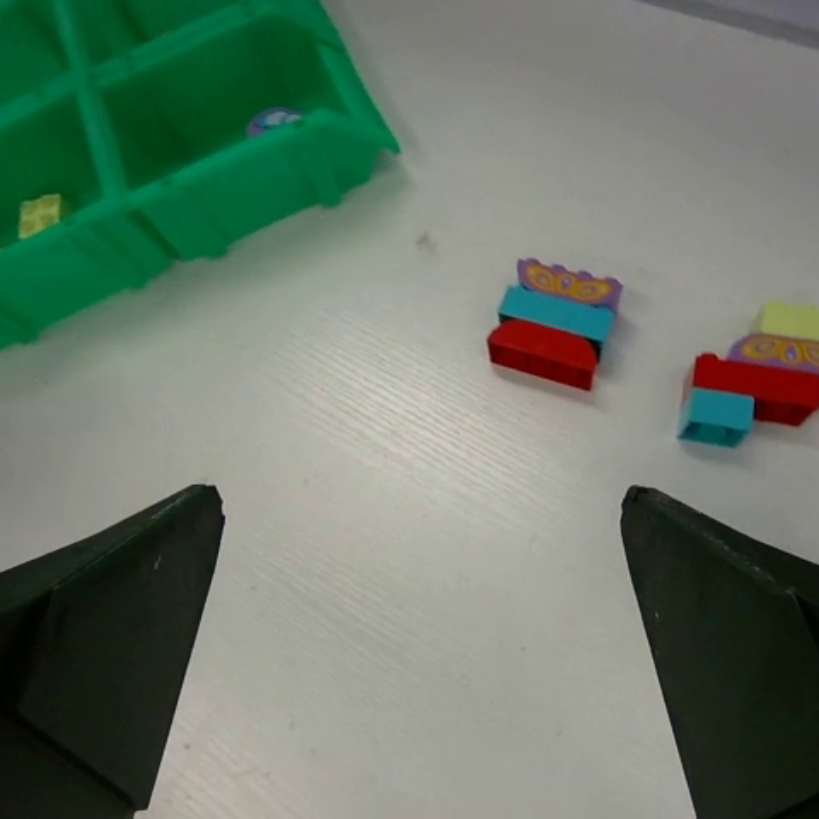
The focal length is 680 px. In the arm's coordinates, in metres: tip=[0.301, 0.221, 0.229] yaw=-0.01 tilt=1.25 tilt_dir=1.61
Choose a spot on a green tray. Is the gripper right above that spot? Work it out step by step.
Green tray: pixel (118, 106)
Where the gripper would land: (489, 607)
Error right in the picture ≈ -0.237 m
Error up in the picture ≈ 0.327 m
Picture right, in the arm's axes = (cos(yaw), sin(yaw)) = (cos(-0.01), sin(-0.01)) = (1.000, -0.010)
Picture up, in the arm's axes = (-sin(yaw), cos(yaw)) = (0.010, 1.000)
Move = error right × picture right + error up × picture up = -0.237 × (1.000, -0.010) + 0.327 × (0.010, 1.000) = (-0.234, 0.329) m
New position = tip + move = (0.301, 0.221) + (-0.234, 0.329) = (0.067, 0.550) m
Distance to move = √((-0.234)² + 0.329²) = 0.404 m
Lined up (within 0.02 m)? 0.404 ≥ 0.02, so no
